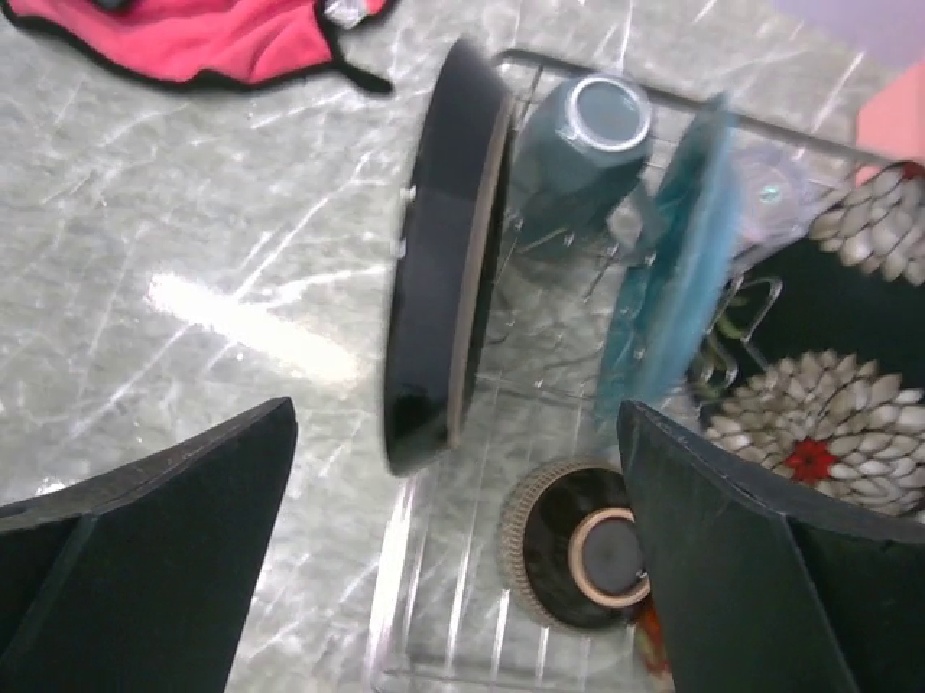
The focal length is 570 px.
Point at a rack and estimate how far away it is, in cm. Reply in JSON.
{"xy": [448, 631], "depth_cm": 37.7}
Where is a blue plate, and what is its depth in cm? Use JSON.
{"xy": [669, 295], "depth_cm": 23.6}
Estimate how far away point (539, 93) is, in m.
0.472
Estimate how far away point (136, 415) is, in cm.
36.9
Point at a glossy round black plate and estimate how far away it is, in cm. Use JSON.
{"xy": [454, 194], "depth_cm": 18.7}
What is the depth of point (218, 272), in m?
0.397
